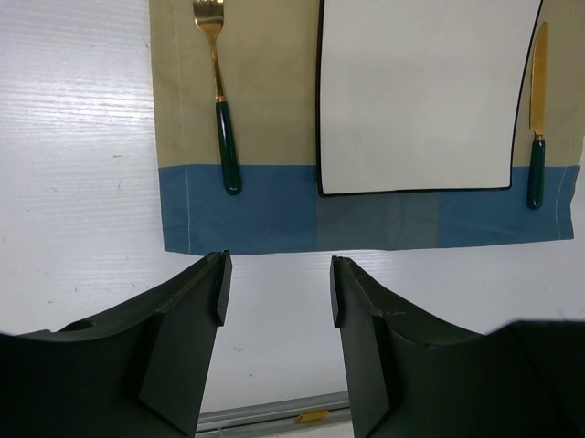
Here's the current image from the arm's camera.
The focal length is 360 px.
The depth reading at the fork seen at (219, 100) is 0.309 m.
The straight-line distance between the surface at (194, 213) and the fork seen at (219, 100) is 0.104 m.
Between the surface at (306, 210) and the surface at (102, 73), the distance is 0.211 m.
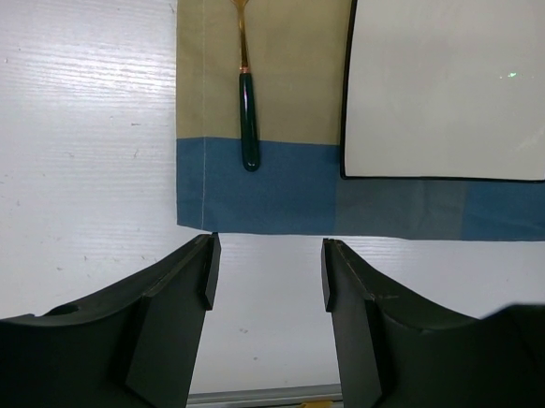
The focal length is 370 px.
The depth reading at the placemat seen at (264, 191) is 0.340 m.
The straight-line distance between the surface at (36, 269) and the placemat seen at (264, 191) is 0.223 m.
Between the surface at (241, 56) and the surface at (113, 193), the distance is 0.162 m.
